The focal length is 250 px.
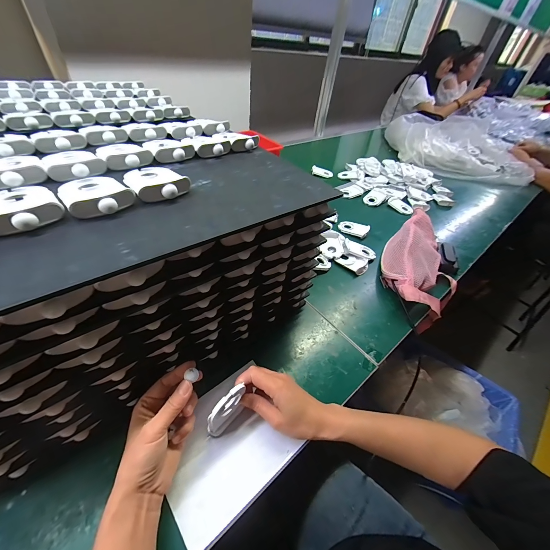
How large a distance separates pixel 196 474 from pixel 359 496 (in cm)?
28.3

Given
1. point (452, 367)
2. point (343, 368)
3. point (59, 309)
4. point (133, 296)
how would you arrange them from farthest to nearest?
point (452, 367) > point (343, 368) > point (133, 296) > point (59, 309)

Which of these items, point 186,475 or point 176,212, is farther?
point 186,475

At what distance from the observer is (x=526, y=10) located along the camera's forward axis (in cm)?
160.8

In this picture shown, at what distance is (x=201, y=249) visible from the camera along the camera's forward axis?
0.25 m

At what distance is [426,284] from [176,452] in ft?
1.76

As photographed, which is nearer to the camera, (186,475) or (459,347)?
(186,475)

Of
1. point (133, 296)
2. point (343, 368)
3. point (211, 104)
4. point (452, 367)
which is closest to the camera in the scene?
point (133, 296)

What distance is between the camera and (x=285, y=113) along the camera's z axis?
1.33 metres

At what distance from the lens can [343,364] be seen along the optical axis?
0.42 meters

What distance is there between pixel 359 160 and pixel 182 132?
0.91 metres

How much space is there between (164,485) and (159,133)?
1.571 feet

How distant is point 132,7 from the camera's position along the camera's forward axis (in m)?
0.95

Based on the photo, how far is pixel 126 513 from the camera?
233 millimetres

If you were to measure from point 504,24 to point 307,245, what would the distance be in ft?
8.06

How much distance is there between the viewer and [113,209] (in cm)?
24.4

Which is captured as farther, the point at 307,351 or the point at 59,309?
the point at 307,351

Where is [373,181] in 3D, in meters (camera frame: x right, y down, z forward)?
(0.374, -0.354, 0.947)

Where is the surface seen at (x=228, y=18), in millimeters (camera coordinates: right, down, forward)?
(-194, -1058, 1030)

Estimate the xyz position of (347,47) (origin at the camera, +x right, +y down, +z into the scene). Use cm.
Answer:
(60.9, -190.4, 209.3)

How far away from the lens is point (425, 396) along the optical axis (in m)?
1.00

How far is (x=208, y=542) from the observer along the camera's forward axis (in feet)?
0.86

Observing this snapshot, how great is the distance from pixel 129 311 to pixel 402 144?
1.31 meters
